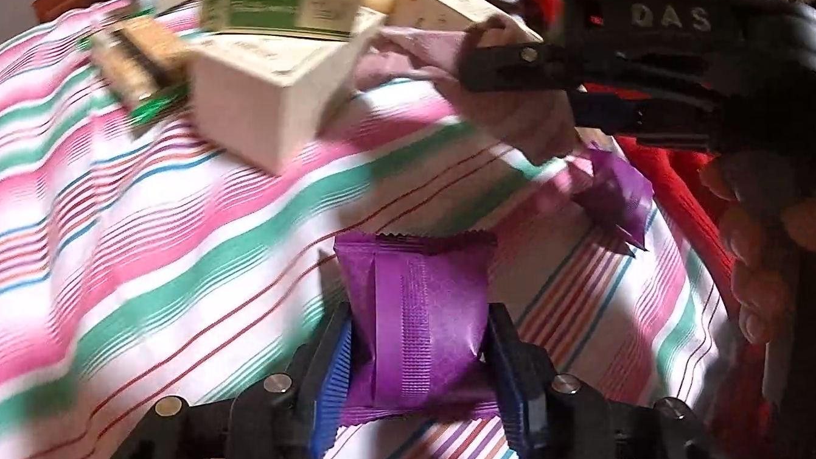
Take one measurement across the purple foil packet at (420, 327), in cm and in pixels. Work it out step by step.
Physical size ≈ 3.7 cm
Opposite edges: (353, 328), (485, 327)
Apparent size = √((485 - 353)² + (328 - 327)²) = 132 px
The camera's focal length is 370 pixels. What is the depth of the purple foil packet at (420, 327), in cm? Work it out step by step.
Depth = focal length × physical size / apparent size = 370 × 3.7 / 132 = 10.4 cm
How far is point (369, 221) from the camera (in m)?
0.158
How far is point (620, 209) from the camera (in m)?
0.195
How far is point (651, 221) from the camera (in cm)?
21.9
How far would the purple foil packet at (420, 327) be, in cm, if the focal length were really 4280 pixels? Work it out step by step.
Depth = focal length × physical size / apparent size = 4280 × 3.7 / 132 = 120.0 cm
